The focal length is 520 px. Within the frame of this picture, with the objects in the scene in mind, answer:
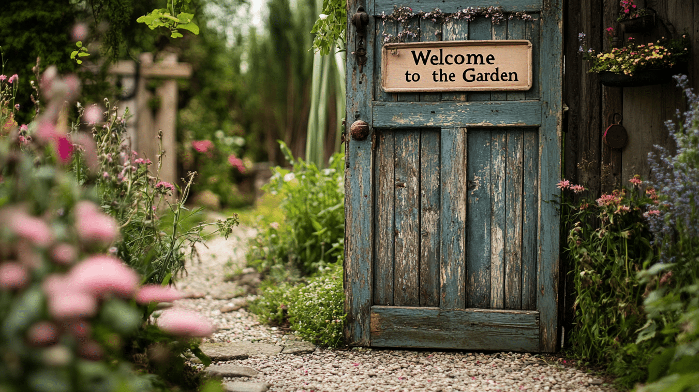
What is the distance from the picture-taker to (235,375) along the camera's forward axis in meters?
2.32

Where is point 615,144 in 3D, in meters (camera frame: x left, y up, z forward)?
(-1.29, 0.25, 2.51)

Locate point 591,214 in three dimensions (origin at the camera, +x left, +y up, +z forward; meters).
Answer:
(-1.19, -0.09, 2.54)

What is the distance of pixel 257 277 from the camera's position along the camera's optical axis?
4.14 metres

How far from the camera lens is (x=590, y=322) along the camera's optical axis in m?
2.36

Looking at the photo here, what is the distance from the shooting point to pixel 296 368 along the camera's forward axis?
244 centimetres

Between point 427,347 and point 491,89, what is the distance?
1.34m

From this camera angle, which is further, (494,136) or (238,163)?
(238,163)

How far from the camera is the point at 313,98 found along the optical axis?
421cm

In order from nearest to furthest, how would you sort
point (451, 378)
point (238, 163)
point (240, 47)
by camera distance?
point (451, 378)
point (238, 163)
point (240, 47)

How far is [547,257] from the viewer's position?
2.53 m

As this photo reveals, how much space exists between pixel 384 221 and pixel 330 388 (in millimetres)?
881

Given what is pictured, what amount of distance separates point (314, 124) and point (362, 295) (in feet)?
6.65

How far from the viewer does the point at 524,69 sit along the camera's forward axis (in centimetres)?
253

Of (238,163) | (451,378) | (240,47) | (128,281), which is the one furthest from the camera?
(240,47)

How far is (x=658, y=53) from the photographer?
2.26 meters

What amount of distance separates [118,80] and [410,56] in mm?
3974

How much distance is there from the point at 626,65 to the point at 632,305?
1048 millimetres

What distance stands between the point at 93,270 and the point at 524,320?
2.11 meters

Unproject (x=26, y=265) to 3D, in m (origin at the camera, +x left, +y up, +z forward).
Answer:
(0.66, -0.14, 1.07)

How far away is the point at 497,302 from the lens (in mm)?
2598

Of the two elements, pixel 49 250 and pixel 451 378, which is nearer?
pixel 49 250

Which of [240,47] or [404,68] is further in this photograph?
[240,47]
